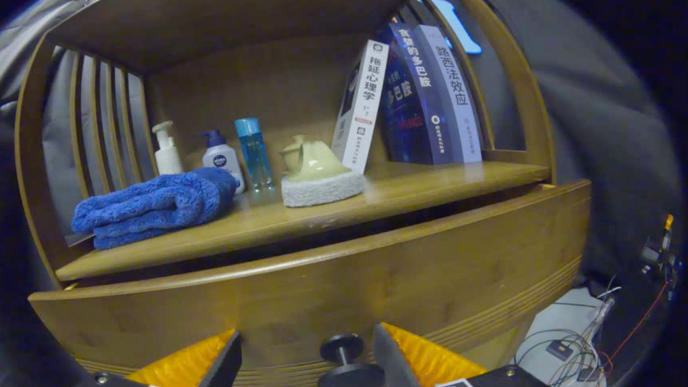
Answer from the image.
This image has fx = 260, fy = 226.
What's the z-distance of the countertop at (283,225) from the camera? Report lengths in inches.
around 6.8 inches
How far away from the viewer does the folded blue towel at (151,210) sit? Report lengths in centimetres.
around 20.3 centimetres
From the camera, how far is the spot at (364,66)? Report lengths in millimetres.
around 350 millimetres
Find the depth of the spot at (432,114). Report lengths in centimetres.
around 34.1 centimetres
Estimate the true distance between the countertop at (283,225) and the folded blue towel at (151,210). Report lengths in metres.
around 0.145 metres
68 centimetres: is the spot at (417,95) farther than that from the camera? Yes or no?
no
